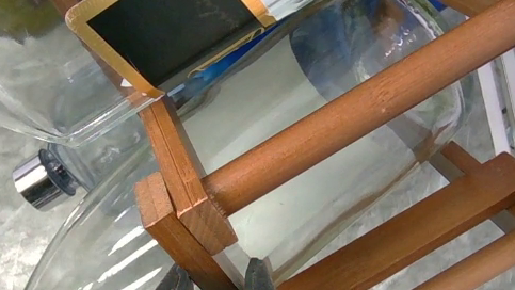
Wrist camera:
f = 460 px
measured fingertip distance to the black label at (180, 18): 8 cm
